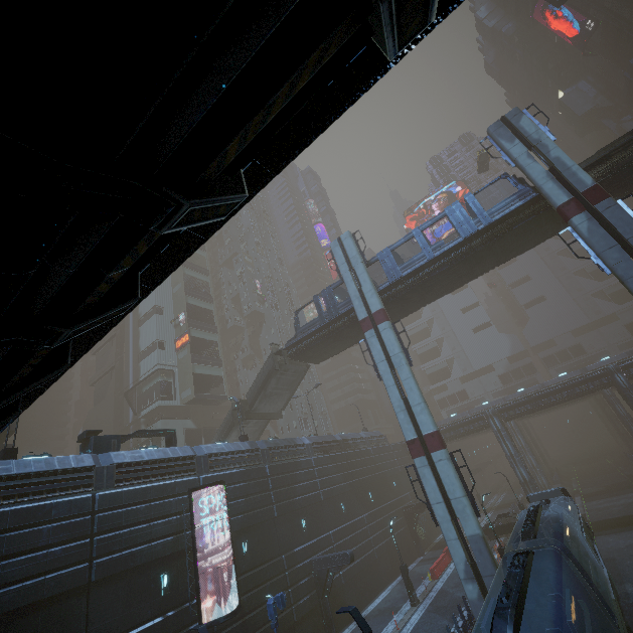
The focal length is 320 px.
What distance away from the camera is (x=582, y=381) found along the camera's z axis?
3646cm

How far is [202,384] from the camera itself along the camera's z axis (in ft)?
150

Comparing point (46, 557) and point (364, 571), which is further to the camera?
point (364, 571)

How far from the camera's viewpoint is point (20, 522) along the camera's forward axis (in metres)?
13.6

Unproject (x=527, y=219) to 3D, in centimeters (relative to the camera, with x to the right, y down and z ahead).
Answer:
(1375, -629, 2091)

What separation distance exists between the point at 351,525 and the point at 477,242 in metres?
26.7

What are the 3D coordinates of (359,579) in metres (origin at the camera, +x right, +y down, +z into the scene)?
(3.66, 22.37, 27.51)

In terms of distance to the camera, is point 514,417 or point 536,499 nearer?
point 536,499

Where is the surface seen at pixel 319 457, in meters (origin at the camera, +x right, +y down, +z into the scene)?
(0.26, 13.49, 30.89)

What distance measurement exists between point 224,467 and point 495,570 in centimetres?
1710

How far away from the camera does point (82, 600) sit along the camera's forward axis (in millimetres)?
14063

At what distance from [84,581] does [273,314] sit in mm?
50853

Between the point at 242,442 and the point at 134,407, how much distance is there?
28997 millimetres

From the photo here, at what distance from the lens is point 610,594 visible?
13.8 metres

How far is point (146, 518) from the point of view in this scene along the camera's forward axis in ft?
56.6

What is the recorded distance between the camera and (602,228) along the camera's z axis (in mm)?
17188

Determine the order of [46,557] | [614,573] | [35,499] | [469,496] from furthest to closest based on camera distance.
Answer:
1. [614,573]
2. [469,496]
3. [35,499]
4. [46,557]

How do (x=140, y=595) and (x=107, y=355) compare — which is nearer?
(x=140, y=595)

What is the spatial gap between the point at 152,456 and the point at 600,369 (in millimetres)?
45804

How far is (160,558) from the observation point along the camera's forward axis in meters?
16.9

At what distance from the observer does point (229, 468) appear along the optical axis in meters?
23.4

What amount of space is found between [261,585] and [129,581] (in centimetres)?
858

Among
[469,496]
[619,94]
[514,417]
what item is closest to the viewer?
[469,496]
